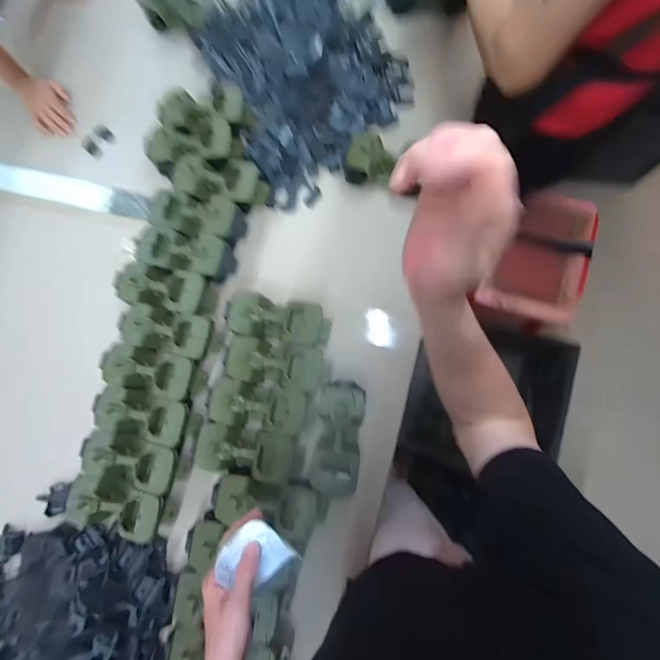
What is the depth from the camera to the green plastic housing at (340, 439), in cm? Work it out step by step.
Edges: (345, 380), (331, 497)
Real span across the line of sight ≈ 20.8 cm
Span in the image = √((345 − 331)² + (497 − 380)²) = 118 px
Focal length ≈ 340 px
Distance = focal length × real span / span in the image = 340 × 20.8 / 118 = 59.9 cm
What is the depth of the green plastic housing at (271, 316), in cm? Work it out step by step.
Edges: (226, 310), (330, 327)
Real span across the line of sight ≈ 20.3 cm
Span in the image = √((330 − 226)² + (327 − 310)²) = 105 px
Distance = focal length × real span / span in the image = 340 × 20.3 / 105 = 65.7 cm
